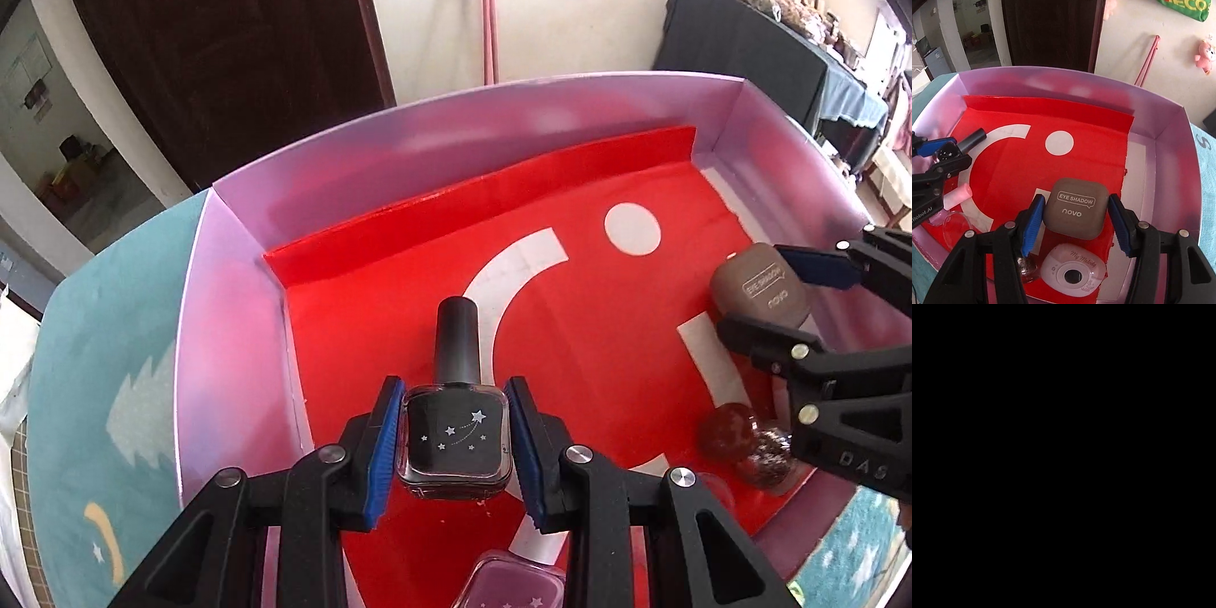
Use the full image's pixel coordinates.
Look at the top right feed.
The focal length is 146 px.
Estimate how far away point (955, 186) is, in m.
0.133
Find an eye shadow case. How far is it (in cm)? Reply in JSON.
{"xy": [1076, 210], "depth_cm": 10.5}
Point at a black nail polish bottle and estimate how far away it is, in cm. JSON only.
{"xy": [964, 145], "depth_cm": 13.5}
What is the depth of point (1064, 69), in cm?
12.5
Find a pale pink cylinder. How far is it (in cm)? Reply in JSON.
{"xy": [956, 197], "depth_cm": 11.4}
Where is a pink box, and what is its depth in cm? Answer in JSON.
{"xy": [1171, 143], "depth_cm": 13.5}
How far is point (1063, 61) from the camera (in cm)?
77.1
